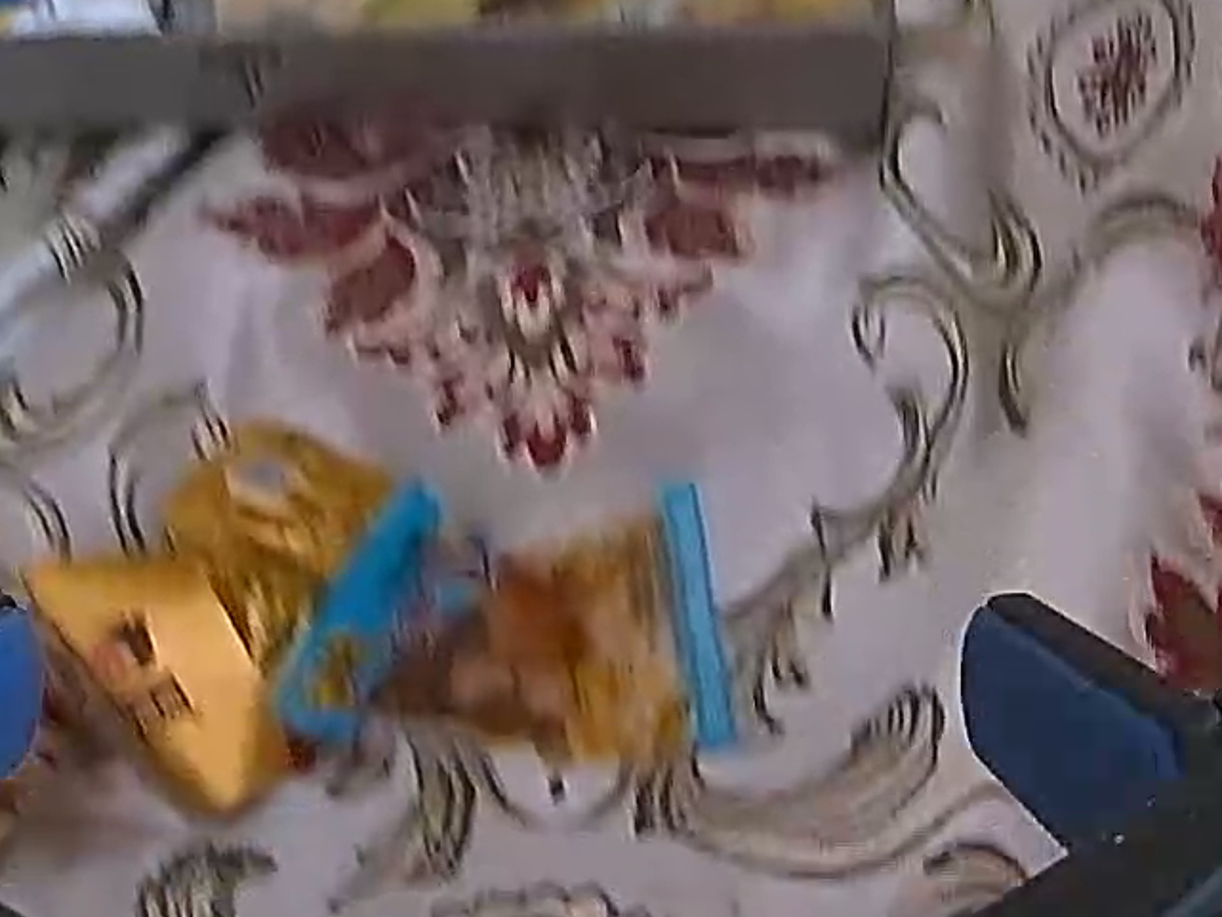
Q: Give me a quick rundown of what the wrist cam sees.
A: A few small items in yellow and gold wrapping, one with bright blue ends, are bunched together on a pale patterned cloth with red floral motifs. Blue-tipped gripper fingers show at the left and right edges, and a grey-brown bar or edge runs across the top. The image is fairly blurry.
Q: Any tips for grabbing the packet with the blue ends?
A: Grip it gently across the filled middle, and watch that the neighbouring packets don't get dragged along.
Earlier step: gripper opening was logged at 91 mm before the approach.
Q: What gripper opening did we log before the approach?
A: The logged gripper opening was 91 mm.
Q: How much length does the gold packet near [199, 630] have? Give it in inches.
A: 2.6 inches
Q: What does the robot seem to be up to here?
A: It looks like it's moving in to pick up one of the small packets from the cloth.
Q: Ranking the blue-edged packet near [540, 630] and the object near [332, 77] by distance from the camera, which comes out farther?
A: The object near [332, 77]
